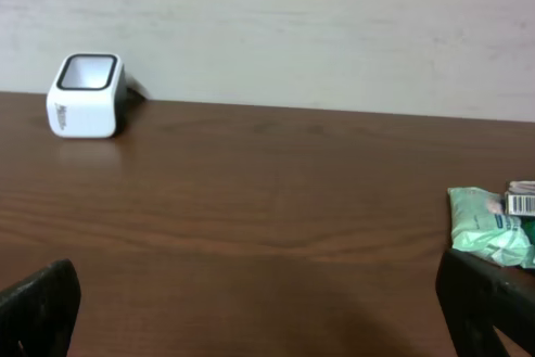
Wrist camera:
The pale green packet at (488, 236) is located 31.6 cm from the end effector's fingertips.
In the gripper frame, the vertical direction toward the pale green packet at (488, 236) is down.
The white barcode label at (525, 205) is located 35.6 cm from the end effector's fingertips.
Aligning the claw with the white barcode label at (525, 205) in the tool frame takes 26.2 cm right and 10.7 cm down.
